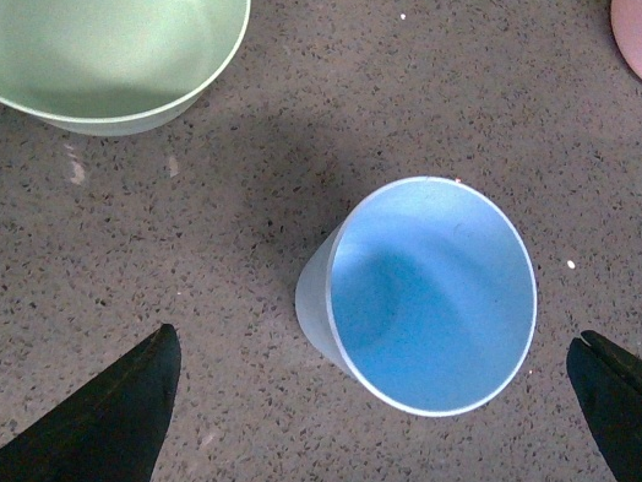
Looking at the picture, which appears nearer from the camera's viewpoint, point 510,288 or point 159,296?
point 510,288

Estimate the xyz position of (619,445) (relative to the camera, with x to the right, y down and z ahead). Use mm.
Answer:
(53, 36, 85)

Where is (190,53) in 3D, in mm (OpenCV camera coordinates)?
(-57, -83, 215)

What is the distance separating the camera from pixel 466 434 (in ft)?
0.769

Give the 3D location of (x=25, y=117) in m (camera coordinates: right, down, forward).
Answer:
(-0.122, -0.051, 0.201)

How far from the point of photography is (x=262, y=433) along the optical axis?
0.208 meters

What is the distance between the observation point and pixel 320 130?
0.797 feet

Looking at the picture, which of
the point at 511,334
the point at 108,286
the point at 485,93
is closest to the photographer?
the point at 511,334

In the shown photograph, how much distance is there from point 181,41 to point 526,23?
21.2 cm

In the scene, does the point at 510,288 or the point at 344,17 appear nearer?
the point at 510,288

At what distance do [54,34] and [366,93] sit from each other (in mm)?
145

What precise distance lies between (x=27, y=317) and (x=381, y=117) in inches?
7.29

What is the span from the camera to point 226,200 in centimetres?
22.1

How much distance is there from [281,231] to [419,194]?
0.080 m

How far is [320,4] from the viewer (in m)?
0.257

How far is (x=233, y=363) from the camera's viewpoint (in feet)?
0.688

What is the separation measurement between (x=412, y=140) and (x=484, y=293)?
0.355ft

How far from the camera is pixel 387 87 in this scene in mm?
260

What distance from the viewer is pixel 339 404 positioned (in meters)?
0.221

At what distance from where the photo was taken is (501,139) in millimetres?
277

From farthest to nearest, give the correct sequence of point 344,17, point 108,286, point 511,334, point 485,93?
point 485,93 > point 344,17 > point 108,286 > point 511,334

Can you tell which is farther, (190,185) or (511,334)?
(190,185)

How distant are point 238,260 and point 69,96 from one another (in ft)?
0.319
